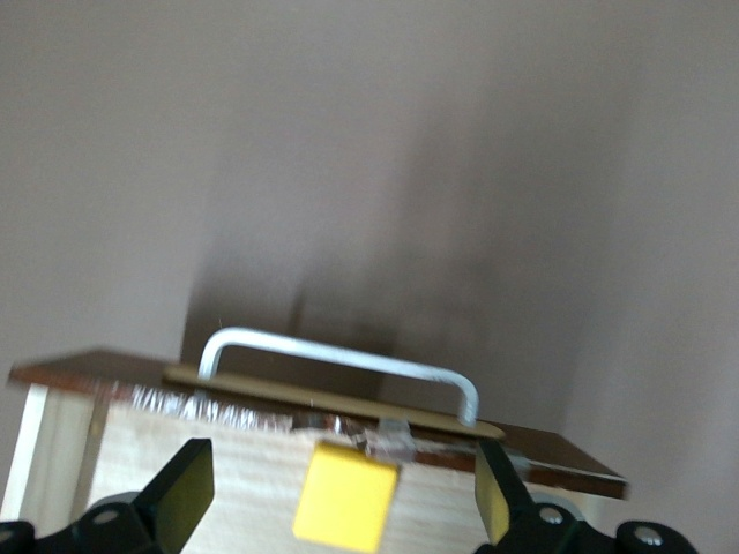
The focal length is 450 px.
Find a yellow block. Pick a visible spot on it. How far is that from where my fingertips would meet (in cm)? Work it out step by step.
Where the fingertips would meet: pixel (345, 451), depth: about 16.4 cm
Yellow block: pixel (346, 503), depth: about 25.4 cm
Forward = object depth - fingertip depth = 25.4 - 16.4 = 9.0 cm
Right of the fingertips: about -0.5 cm
Down from the fingertips: about 6.4 cm
Total distance = sqrt(forward^2 + right^2 + down^2) = sqrt(9.0^2 + (-0.5)^2 + 6.4^2) = 11.1 cm
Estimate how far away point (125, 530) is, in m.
0.101
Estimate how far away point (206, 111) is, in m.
0.388
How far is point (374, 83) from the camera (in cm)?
39.3
